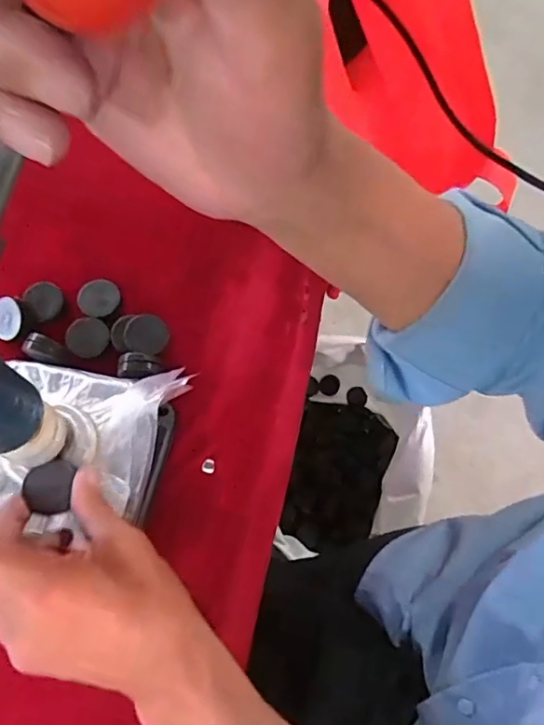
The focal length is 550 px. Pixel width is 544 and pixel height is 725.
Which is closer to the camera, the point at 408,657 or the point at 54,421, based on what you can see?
the point at 54,421

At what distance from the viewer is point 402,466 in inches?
29.24

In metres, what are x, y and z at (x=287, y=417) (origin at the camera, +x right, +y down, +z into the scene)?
(0.012, 0.043, 0.434)

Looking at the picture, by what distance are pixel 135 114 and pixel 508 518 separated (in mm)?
484

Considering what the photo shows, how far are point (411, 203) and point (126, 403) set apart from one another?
0.777 feet

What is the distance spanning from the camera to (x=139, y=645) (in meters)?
0.27

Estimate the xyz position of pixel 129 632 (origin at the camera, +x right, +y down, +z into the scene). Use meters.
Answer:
(-0.069, 0.131, 0.268)

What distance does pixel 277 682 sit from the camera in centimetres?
44.3

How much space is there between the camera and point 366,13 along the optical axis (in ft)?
1.43

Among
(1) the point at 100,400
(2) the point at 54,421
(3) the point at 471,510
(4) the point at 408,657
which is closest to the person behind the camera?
(2) the point at 54,421

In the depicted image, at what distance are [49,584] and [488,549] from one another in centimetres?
38.6

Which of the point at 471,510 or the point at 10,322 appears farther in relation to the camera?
the point at 471,510

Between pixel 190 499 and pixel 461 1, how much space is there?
40.4cm

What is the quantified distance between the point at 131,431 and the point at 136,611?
0.12 metres

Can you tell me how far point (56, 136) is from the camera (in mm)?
145

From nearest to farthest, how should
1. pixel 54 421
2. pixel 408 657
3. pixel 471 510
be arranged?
pixel 54 421, pixel 408 657, pixel 471 510

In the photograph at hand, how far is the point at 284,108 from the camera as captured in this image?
0.488ft

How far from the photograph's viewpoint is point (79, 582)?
0.27 meters

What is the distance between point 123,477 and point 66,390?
7.8 centimetres

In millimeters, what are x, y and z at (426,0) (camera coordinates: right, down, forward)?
(111, -261, 402)

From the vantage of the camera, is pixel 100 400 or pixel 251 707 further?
pixel 100 400

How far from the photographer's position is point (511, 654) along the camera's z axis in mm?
375

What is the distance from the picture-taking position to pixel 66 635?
10.39 inches
